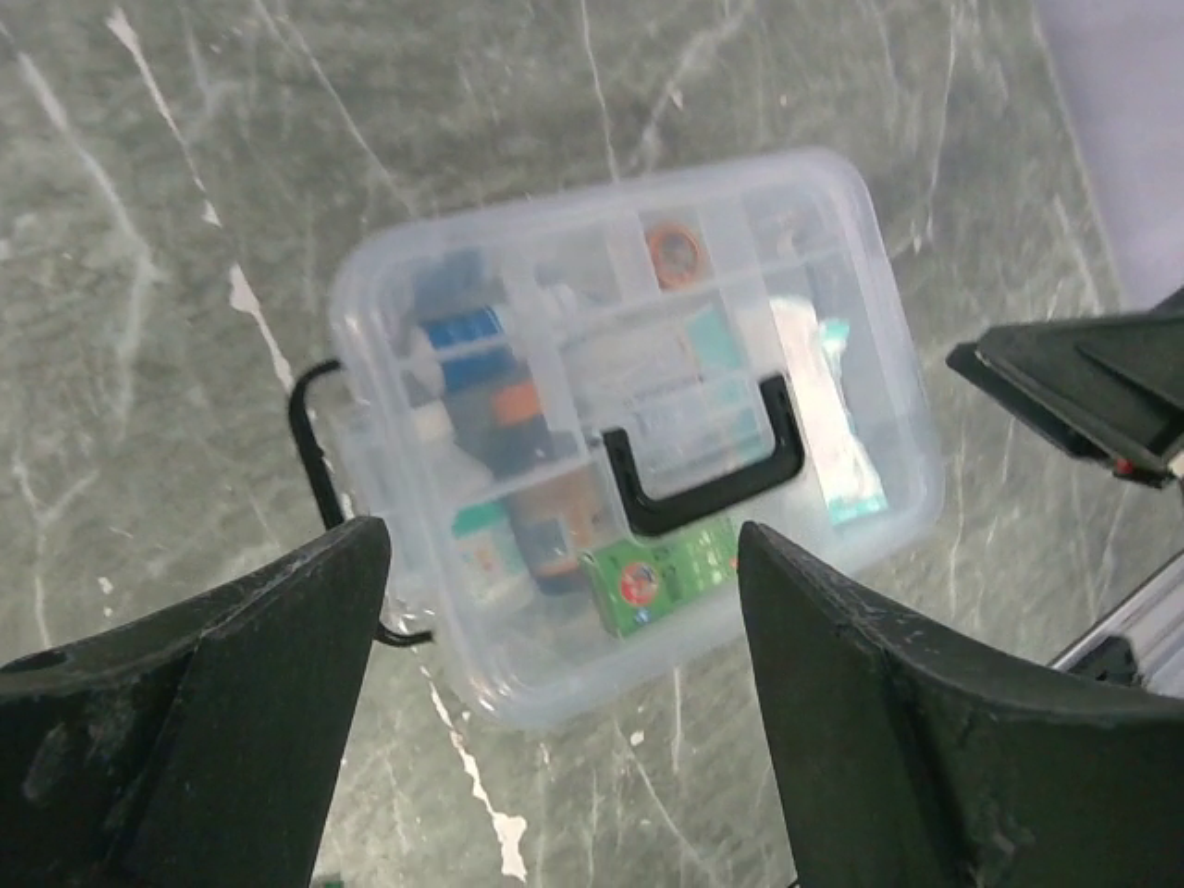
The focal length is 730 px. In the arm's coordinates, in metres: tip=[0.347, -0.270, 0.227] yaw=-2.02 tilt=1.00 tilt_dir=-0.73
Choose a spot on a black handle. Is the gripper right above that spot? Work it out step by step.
Black handle: at (652, 517)
Spot straight below the gripper: (485, 527)
Error right in the picture: about 0.056 m
Error up in the picture: about 0.003 m
Picture right, in the arm's axes = (cos(yaw), sin(yaw)) = (cos(-2.02), sin(-2.02)) = (-0.434, -0.901)
Picture up, in the arm's axes = (-sin(yaw), cos(yaw)) = (0.901, -0.434)
Move = error right * picture right + error up * picture up = 0.056 * (-0.434, -0.901) + 0.003 * (0.901, -0.434) = (-0.022, -0.052) m
Goal = tip + move = (0.347, -0.270) + (-0.022, -0.052) = (0.325, -0.322) m
Distance to move = sqrt((-0.022)^2 + (-0.052)^2) = 0.056 m
Lined up (within 0.02 m)? 0.056 >= 0.02, so no
